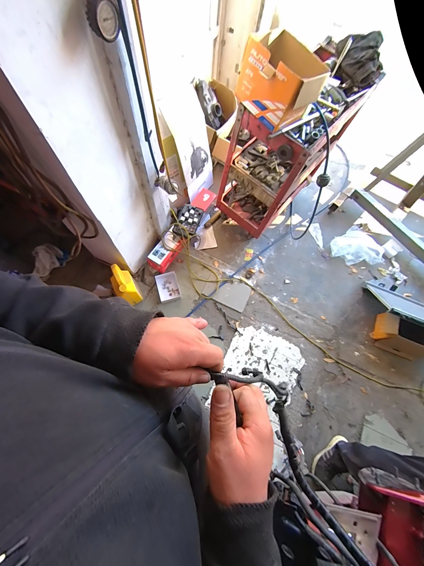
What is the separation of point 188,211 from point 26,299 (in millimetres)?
1356

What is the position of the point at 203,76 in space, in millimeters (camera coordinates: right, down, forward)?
(-68, -1561, 1769)

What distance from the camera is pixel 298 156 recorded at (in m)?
1.007

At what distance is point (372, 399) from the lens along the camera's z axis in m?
1.431

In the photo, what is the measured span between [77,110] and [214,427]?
2.732ft

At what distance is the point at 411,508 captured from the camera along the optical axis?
20.15 inches

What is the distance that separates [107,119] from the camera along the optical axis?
2.512 ft

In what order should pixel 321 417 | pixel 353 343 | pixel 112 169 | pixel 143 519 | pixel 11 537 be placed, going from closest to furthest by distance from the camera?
pixel 11 537
pixel 143 519
pixel 112 169
pixel 321 417
pixel 353 343

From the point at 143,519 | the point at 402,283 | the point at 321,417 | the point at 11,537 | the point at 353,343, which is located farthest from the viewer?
the point at 402,283

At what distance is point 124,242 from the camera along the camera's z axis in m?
1.220

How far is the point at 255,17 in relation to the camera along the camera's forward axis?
5.264ft

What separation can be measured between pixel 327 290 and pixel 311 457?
1033 mm

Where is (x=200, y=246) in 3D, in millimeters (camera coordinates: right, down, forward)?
(-82, -253, 1646)

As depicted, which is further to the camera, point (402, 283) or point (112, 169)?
point (402, 283)

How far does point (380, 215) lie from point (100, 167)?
1963mm

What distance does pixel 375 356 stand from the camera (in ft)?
4.989

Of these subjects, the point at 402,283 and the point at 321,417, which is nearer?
the point at 321,417

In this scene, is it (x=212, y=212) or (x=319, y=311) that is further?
(x=212, y=212)

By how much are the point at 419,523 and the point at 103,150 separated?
1283mm

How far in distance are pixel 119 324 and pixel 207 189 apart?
1.656 m

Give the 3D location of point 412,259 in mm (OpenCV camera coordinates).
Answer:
(1496, -177, 1749)

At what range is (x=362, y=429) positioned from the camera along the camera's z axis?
1.363 meters

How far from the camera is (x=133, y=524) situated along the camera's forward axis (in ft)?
0.614
